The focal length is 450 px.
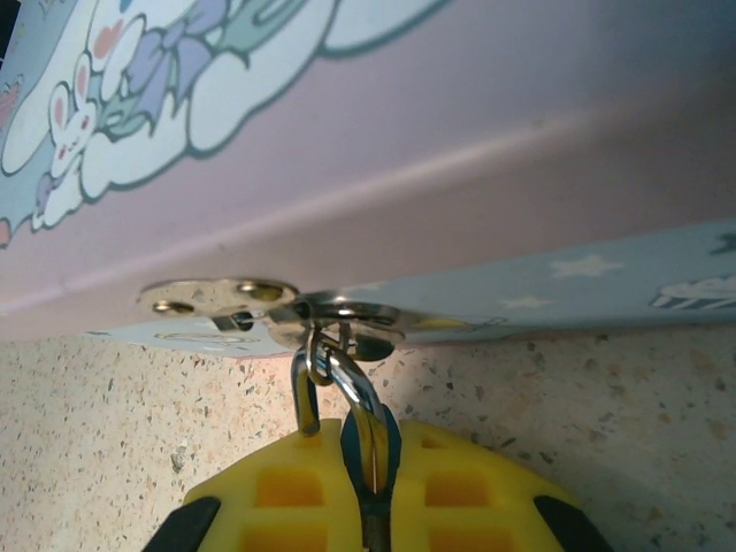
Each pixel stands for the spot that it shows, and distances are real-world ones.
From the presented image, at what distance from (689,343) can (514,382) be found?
3.1 cm

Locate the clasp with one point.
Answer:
(219,297)

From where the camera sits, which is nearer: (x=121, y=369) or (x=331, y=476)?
(x=331, y=476)

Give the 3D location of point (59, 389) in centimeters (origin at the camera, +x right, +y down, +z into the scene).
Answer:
(-15.6, 5.5, 22.4)

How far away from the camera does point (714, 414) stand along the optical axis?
0.236ft

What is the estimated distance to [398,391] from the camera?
10.8 centimetres

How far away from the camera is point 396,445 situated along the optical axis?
0.260ft

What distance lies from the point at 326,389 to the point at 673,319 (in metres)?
0.081

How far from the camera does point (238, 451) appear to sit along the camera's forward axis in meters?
0.135

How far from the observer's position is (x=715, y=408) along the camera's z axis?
72 mm

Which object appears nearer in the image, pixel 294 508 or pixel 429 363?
pixel 294 508

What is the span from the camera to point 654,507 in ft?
0.241

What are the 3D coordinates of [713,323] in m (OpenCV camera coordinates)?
(0.057, 0.007, 0.074)

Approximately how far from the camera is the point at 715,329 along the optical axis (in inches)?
2.94

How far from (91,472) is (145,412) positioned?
4.3 centimetres

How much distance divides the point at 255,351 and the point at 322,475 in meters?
0.057

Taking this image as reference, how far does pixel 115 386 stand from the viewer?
19.0 cm

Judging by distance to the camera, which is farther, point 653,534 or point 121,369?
point 121,369

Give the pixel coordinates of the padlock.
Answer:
[343, 385]
